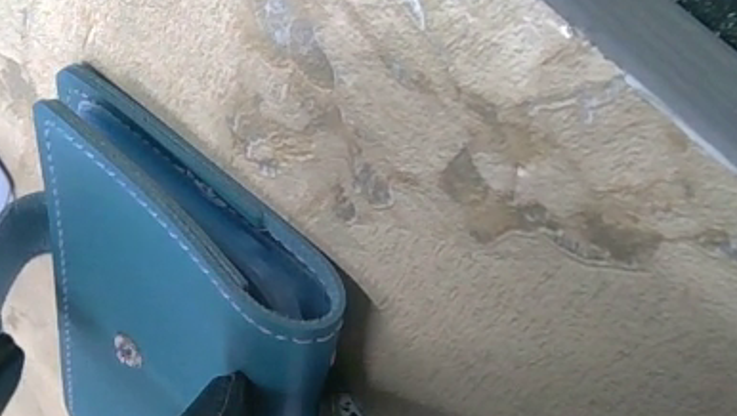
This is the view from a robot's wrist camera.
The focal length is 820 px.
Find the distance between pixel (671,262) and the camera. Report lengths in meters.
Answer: Roughly 0.089m
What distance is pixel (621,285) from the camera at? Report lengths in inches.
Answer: Roughly 3.7in
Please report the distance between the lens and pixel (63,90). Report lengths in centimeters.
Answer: Roughly 15.9cm
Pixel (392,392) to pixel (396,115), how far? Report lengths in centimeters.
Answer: Roughly 5.1cm
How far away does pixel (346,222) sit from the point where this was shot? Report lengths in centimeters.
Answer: Roughly 12.5cm
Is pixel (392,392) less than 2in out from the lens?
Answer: No
